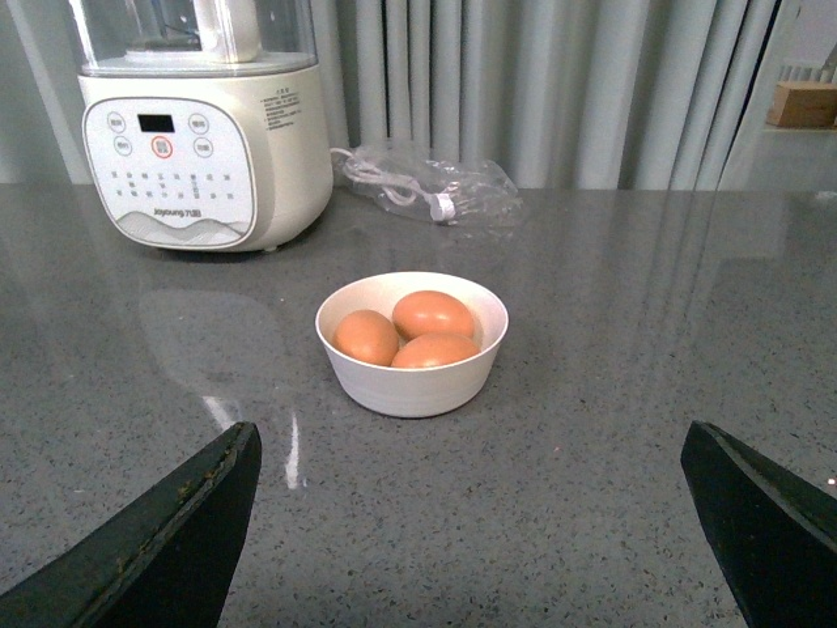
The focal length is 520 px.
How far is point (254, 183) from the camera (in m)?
0.453
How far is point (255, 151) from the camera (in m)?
0.445
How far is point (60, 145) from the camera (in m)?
0.730
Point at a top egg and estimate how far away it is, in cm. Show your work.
Pixel: (425, 310)
Opposite edges: (392, 317), (469, 312)
Span in pixels = sqrt((469 - 392)^2 + (317 - 312)^2) = 77 px
Real span: about 5.3 cm
Distance = focal length * real span / span in pixels = 520 * 5.3 / 77 = 35.8 cm
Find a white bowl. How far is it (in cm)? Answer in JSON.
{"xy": [411, 393], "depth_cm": 29.2}
